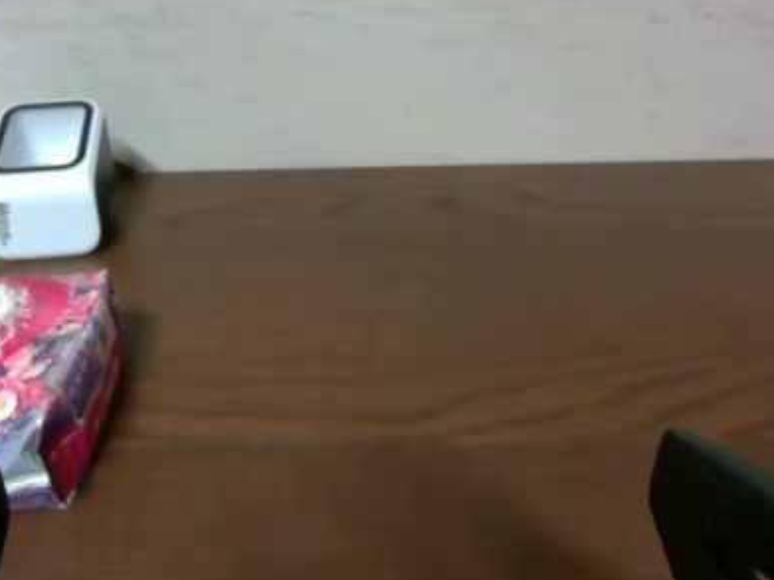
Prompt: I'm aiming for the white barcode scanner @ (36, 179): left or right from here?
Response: left

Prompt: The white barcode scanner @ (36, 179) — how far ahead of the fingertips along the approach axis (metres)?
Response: 0.372

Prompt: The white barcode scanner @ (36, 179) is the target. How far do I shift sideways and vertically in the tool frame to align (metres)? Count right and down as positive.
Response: -0.203, 0.063

